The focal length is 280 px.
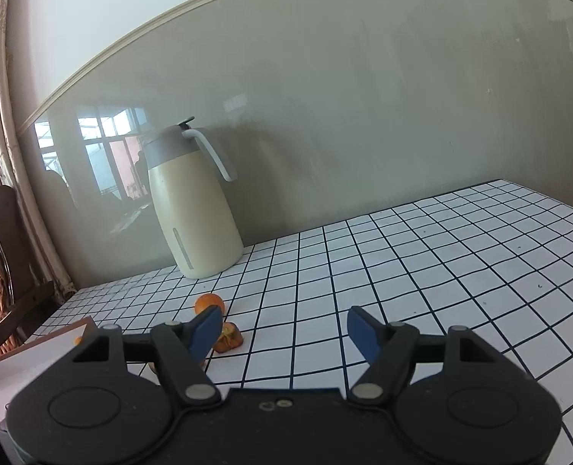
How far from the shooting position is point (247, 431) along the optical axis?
0.144ft

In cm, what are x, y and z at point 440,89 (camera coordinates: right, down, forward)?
(31.8, -29.9, 47.1)

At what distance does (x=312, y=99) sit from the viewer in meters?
0.506

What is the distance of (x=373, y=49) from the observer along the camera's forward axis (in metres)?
0.461

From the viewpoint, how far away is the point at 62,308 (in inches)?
21.87

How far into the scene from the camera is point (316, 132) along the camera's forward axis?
1.729 feet

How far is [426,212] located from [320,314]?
0.289 m

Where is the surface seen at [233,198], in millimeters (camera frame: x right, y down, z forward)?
(-109, -71, 579)

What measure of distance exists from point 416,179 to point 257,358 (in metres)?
0.468

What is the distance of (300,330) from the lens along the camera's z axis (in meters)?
0.284

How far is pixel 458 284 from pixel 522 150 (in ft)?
1.670

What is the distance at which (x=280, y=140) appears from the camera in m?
0.536

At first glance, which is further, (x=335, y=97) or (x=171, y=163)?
(x=335, y=97)

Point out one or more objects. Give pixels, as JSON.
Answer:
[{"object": "wooden wicker chair", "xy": [6, 259]}]

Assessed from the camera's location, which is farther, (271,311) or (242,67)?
(242,67)

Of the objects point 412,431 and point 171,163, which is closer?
point 412,431

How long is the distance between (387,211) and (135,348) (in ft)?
1.677

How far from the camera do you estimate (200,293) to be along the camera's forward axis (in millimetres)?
435
